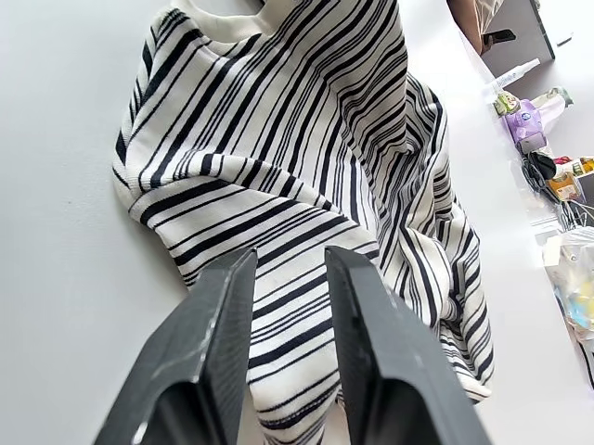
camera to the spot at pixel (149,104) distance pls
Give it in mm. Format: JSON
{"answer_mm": 134}
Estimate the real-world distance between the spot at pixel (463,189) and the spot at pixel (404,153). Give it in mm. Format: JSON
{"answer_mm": 165}
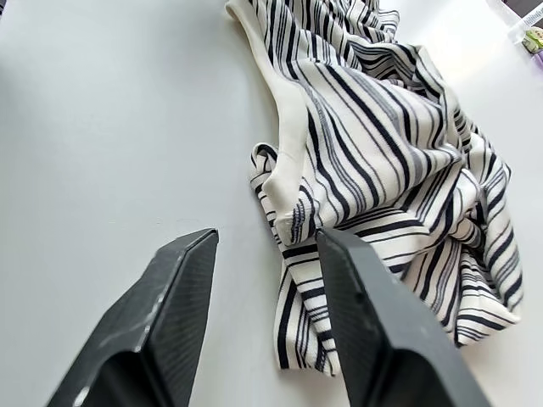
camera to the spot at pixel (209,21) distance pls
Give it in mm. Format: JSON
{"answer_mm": 194}
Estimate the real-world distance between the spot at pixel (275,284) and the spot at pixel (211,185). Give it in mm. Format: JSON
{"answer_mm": 64}
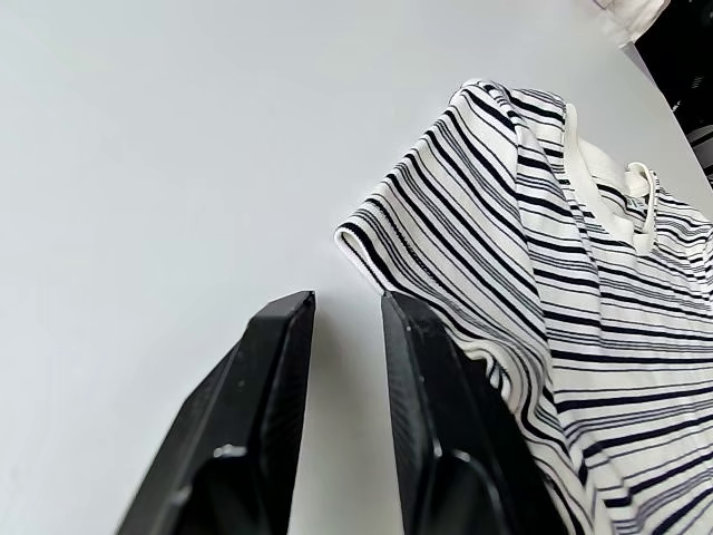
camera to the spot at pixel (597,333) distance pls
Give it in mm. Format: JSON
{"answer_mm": 161}
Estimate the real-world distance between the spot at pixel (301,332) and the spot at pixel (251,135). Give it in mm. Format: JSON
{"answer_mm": 74}
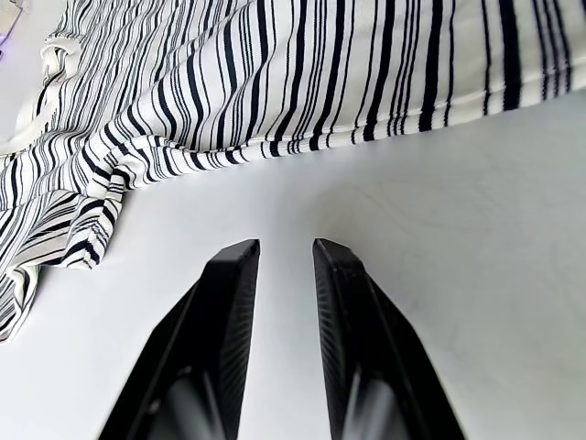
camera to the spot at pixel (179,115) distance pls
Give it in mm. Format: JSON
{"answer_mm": 166}
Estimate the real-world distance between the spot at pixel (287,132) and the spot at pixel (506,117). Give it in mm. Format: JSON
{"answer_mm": 83}
